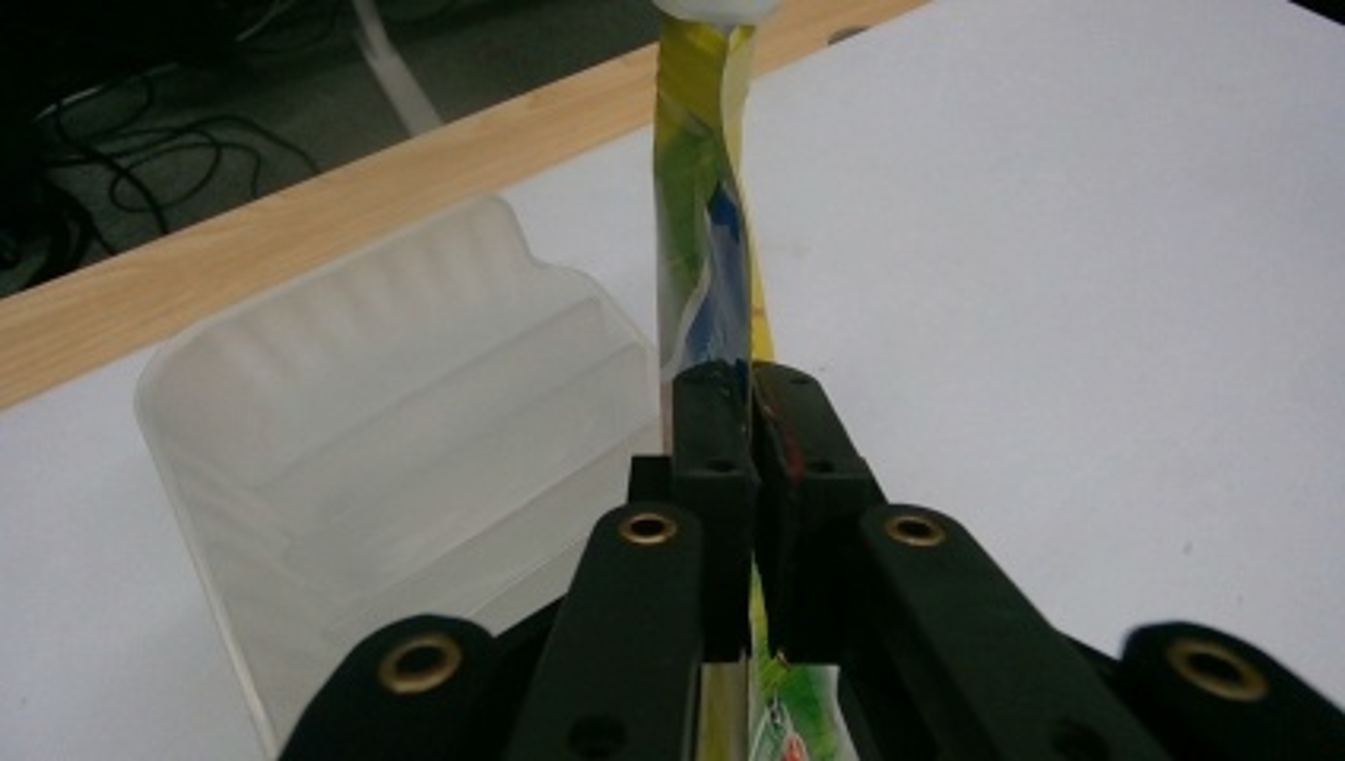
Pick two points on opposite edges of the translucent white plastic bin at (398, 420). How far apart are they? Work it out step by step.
Actual size ≈ 15.6 cm
Edge pixels: (194, 560), (640, 338)
Size in the image = √((640 - 194)² + (560 - 338)²) = 498 px
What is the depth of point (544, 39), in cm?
154.5
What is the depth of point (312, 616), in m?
0.19
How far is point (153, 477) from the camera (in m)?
0.28
